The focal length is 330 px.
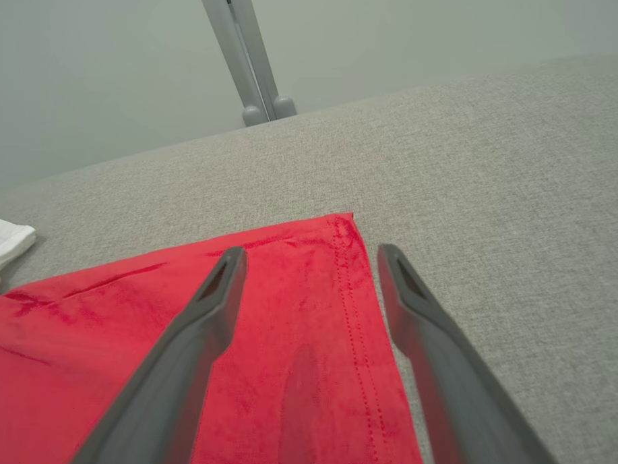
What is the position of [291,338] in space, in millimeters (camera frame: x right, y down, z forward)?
(-9, 52, 164)

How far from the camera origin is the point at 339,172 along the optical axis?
0.246 meters

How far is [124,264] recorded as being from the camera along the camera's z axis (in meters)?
0.207

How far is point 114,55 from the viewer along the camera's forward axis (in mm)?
535

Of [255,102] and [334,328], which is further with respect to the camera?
[255,102]

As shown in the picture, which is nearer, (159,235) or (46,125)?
(159,235)

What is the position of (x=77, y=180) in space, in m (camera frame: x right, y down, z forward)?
(-0.236, -0.052, 0.325)

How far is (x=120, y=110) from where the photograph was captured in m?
0.601

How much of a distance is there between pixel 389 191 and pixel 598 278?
11.7 centimetres

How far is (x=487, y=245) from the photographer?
18.1 cm

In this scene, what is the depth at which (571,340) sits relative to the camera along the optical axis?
0.474ft

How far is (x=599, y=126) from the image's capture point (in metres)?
0.232

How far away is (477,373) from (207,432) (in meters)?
0.122

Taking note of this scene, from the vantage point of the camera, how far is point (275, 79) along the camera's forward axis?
1.978 feet

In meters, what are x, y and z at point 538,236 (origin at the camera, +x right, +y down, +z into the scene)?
(0.123, 0.002, 0.180)

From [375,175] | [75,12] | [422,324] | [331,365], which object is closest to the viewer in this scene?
[422,324]

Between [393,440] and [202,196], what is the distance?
205 mm

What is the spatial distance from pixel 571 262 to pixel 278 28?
545 millimetres

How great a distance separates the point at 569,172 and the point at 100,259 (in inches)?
12.52

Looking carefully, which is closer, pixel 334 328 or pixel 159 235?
pixel 334 328

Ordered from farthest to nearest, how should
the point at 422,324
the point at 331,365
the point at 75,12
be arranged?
the point at 75,12 > the point at 331,365 > the point at 422,324

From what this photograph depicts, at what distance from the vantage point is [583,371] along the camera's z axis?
0.447 feet

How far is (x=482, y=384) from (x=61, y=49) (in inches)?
28.04
